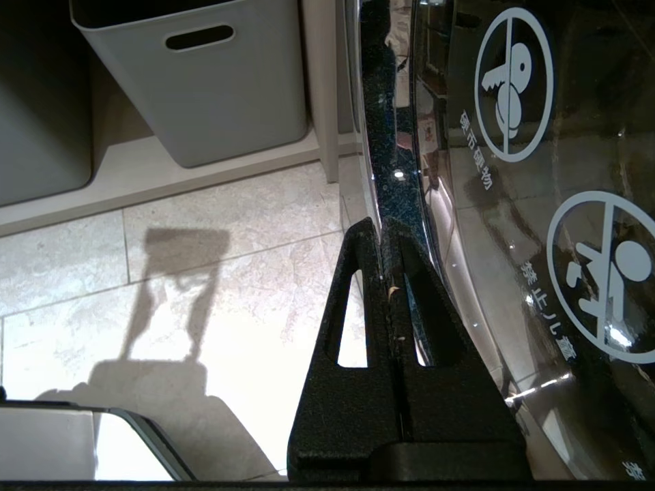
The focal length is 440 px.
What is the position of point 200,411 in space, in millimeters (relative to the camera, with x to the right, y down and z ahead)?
(-184, 242, 655)

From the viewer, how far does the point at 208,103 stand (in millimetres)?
626

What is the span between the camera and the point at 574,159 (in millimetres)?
135

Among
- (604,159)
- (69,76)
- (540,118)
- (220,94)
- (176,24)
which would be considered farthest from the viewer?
(69,76)

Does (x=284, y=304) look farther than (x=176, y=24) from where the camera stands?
Yes

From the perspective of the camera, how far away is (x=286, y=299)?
714 millimetres

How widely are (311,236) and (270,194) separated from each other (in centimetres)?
10.7

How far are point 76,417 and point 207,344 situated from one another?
27.7 cm

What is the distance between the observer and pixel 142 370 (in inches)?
26.80

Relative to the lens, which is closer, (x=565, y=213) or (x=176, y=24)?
(x=565, y=213)

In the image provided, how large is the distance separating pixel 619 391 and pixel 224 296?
0.639m

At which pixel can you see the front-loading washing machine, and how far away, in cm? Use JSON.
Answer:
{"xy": [587, 205], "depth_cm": 13.3}

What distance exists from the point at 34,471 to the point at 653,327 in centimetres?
49.2

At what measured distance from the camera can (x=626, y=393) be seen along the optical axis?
0.131 meters

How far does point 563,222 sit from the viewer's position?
144 mm

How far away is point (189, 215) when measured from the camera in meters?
0.772

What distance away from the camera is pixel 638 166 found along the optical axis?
11.3cm

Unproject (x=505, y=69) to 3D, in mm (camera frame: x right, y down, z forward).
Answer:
(65, -64, 160)
